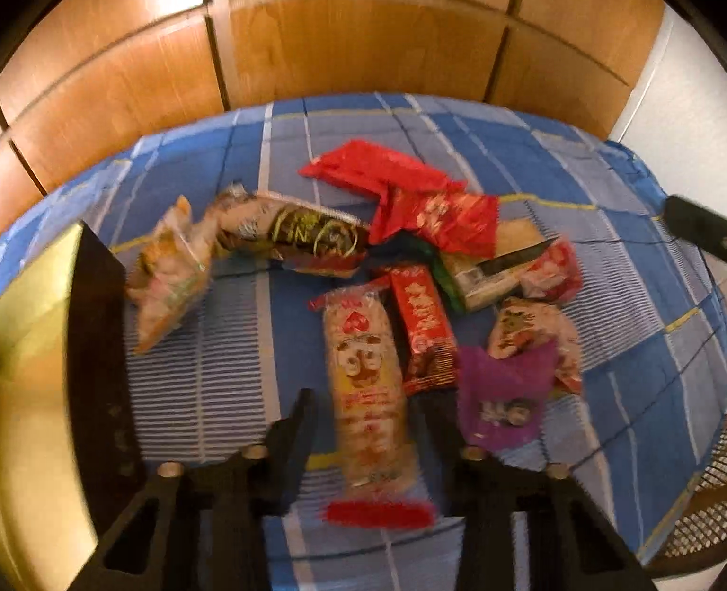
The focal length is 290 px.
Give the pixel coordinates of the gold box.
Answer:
(18, 368)

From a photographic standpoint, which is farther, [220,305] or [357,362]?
[220,305]

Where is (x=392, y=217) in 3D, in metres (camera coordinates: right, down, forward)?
(0.016, -0.045, 0.161)

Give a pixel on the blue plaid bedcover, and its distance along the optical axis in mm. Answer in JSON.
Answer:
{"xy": [213, 382], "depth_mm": 130}

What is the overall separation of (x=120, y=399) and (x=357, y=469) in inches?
5.18

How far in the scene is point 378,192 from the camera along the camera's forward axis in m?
0.189

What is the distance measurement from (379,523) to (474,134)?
0.345 m

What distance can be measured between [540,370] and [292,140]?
0.263 meters

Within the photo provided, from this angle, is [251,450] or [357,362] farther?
[357,362]

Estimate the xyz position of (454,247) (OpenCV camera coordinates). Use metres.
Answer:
(0.050, -0.027, 0.153)

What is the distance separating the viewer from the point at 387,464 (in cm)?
9.7

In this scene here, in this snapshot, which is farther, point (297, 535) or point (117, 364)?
point (117, 364)

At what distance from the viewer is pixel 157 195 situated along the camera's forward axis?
0.200m

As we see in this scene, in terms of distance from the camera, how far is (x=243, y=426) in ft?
0.394

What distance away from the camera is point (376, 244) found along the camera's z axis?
0.524 ft

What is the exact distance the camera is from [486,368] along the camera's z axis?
10.6cm

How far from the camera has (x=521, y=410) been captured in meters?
0.105

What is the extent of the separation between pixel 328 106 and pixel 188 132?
166mm

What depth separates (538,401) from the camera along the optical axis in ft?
0.342
